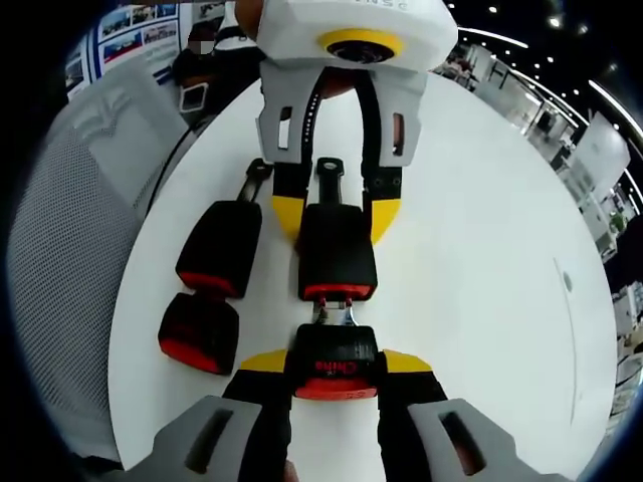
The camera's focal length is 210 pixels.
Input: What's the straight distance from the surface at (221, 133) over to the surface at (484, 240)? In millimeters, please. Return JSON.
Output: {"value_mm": 395}
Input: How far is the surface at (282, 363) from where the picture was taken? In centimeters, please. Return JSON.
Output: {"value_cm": 8.9}
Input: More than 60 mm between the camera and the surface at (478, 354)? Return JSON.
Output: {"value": true}
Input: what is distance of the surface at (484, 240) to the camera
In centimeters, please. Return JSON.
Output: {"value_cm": 20.6}
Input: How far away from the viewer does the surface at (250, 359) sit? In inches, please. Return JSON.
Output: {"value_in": 3.5}
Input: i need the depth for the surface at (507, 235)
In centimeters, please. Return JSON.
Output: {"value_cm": 21.8}
